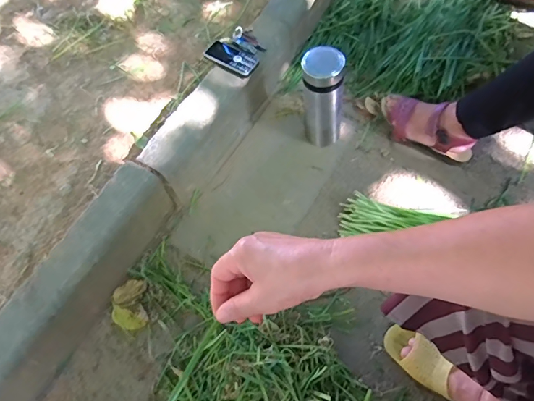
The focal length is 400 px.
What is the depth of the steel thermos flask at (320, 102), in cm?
88.4
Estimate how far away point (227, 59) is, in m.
0.924
